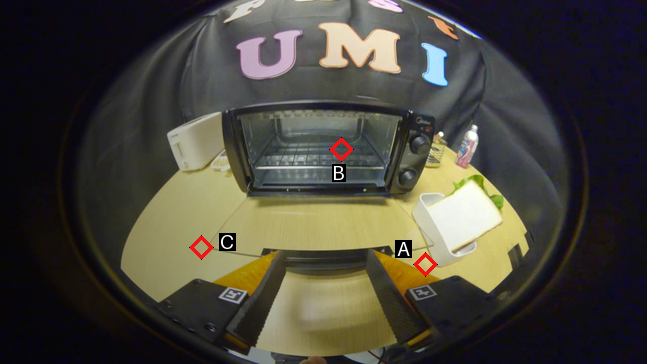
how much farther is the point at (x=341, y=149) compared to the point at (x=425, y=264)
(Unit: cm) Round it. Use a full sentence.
The point at (x=341, y=149) is more remote from the camera than the point at (x=425, y=264) by 20 cm.

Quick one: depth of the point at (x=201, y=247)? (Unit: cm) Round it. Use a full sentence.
The estimated depth of the point at (x=201, y=247) from the camera is 21 cm.

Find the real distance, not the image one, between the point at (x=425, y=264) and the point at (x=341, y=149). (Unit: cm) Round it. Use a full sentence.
Measured point to point, the point at (x=425, y=264) and the point at (x=341, y=149) are 34 cm apart.

